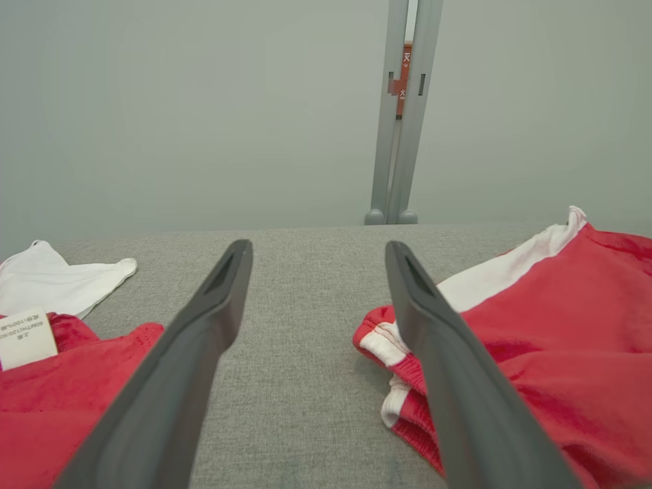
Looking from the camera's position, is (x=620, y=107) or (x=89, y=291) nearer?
(x=89, y=291)

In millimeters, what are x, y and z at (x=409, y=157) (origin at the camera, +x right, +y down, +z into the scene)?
(158, -166, 630)

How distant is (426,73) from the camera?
21.74 inches

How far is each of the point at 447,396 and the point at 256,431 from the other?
13.9cm

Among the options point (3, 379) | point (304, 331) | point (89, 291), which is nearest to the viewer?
point (3, 379)

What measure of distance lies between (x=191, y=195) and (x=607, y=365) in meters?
0.640

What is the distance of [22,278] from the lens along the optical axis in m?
0.242

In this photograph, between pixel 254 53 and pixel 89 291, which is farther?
pixel 254 53

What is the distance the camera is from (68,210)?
62.5cm

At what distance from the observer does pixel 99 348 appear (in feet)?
0.632

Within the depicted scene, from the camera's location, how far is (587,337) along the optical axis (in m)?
0.202

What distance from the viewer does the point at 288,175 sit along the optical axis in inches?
24.89

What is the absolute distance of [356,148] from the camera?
0.616m

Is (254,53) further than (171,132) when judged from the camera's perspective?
No

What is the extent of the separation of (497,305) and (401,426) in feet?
0.310

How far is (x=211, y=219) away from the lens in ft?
2.185

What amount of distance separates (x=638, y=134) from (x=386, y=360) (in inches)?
30.80

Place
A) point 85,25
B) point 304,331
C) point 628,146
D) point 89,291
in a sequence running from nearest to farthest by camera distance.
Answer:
1. point 304,331
2. point 89,291
3. point 85,25
4. point 628,146

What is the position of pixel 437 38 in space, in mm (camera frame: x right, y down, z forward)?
(179, -332, 525)

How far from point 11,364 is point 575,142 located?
2.749 feet

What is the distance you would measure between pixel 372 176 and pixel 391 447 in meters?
0.537

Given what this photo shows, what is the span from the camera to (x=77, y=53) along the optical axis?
0.490 metres

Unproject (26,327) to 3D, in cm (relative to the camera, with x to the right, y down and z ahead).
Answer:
(-16.9, 4.7, 17.5)
